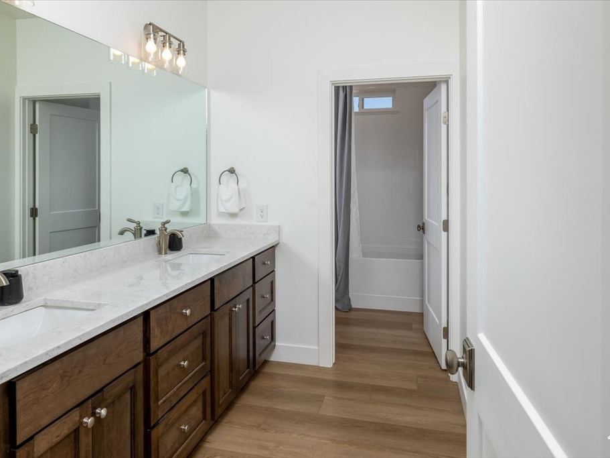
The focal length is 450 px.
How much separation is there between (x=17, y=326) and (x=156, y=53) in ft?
5.77

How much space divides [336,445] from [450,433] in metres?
0.58

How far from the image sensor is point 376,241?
209 inches

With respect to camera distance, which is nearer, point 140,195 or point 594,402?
point 594,402

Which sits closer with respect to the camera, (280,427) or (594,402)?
(594,402)

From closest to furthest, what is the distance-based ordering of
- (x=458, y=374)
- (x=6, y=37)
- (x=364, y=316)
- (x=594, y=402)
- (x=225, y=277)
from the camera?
(x=594, y=402) → (x=6, y=37) → (x=225, y=277) → (x=458, y=374) → (x=364, y=316)

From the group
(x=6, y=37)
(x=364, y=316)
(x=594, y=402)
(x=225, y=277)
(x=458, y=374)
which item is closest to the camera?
(x=594, y=402)

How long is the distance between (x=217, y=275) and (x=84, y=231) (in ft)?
2.13

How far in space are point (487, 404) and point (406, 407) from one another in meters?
1.85

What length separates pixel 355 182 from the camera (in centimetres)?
445

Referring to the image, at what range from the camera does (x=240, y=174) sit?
3.18m

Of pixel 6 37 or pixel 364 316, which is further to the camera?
pixel 364 316

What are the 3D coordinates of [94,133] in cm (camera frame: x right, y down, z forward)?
(-101, -46, 212)

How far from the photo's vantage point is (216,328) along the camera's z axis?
2.16 metres

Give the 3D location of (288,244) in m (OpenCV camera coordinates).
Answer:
(-0.12, 0.11, 3.14)

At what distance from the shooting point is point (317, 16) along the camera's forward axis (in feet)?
9.88

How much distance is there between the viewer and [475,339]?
0.89m

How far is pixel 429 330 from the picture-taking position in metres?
3.48

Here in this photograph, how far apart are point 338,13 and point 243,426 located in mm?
2588

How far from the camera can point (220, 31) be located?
3.17 m

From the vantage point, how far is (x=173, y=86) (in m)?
2.84

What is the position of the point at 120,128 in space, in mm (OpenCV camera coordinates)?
(-962, -525, 2324)

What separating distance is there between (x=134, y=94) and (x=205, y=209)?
3.28 ft
